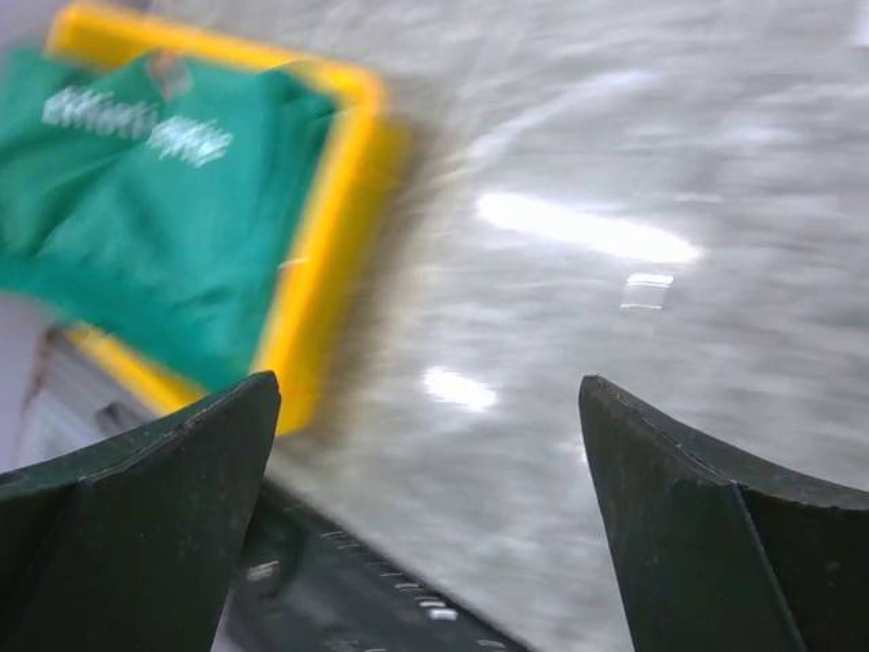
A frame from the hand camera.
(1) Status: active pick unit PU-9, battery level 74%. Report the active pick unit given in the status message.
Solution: The active pick unit is PU-9.
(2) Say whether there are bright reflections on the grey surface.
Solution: Yes, bright white reflections show on the grey surface.
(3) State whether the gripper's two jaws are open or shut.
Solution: The jaws are open, with a wide gap between them.
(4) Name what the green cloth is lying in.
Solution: A yellow-edged bin or tray.
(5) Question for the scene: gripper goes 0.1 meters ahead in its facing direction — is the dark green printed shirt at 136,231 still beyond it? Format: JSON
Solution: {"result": true}
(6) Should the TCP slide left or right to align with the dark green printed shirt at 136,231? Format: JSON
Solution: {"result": "left"}
